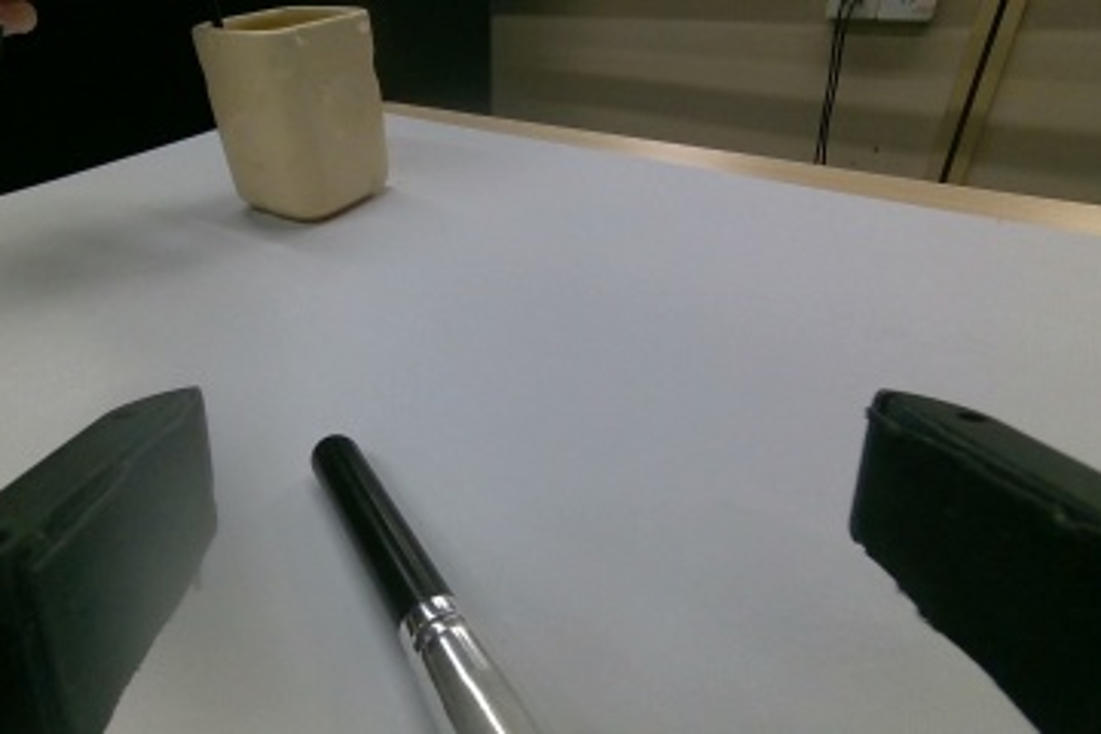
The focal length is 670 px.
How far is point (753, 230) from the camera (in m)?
0.348
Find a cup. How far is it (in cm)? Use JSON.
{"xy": [292, 87], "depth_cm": 35.9}
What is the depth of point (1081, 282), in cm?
28.1
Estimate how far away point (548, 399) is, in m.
0.249
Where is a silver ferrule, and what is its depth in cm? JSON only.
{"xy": [472, 701], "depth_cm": 14.2}
